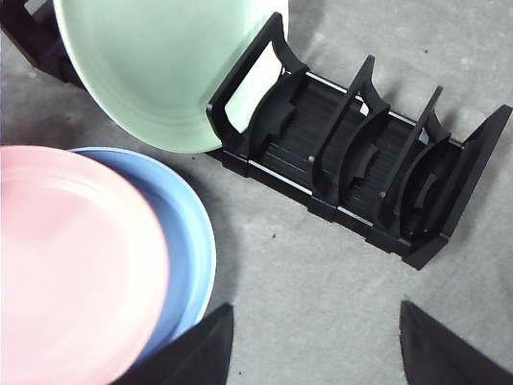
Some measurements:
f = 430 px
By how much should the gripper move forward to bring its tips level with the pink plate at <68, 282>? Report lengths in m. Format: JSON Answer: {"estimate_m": 0.178}
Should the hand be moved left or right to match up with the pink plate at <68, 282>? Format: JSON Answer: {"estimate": "left"}
